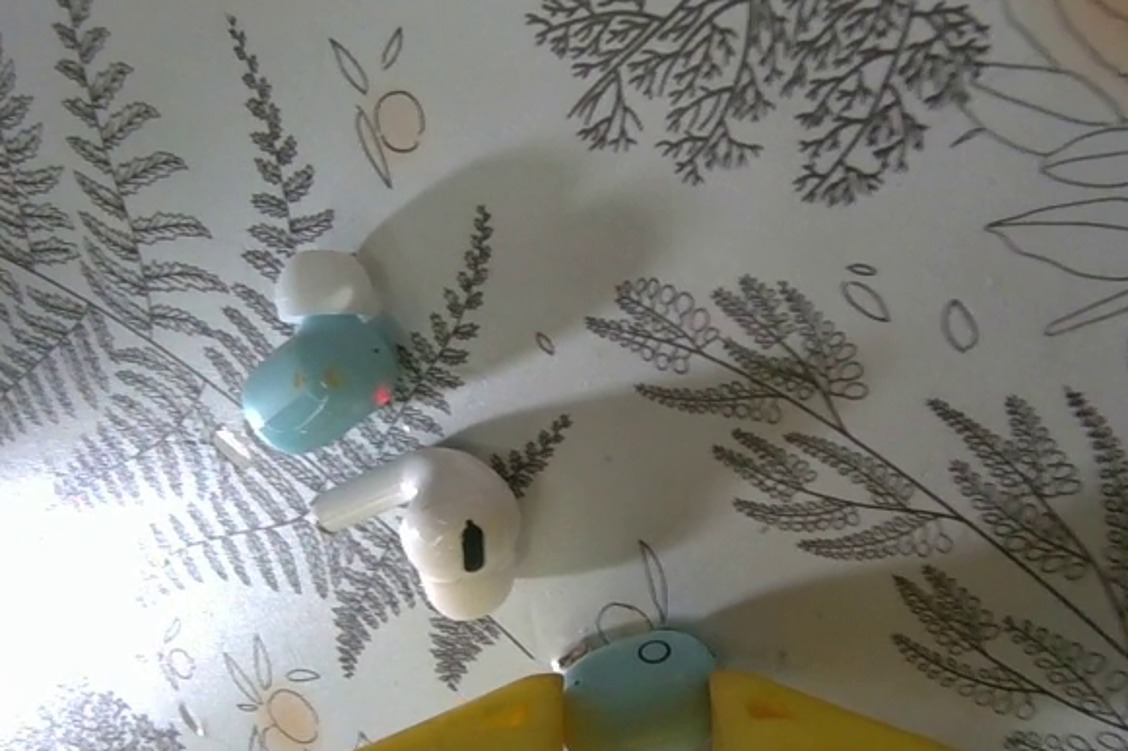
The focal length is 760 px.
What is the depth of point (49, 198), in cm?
11.7
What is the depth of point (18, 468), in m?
0.14
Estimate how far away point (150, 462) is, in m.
0.12
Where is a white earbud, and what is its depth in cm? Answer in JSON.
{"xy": [463, 519], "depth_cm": 9.3}
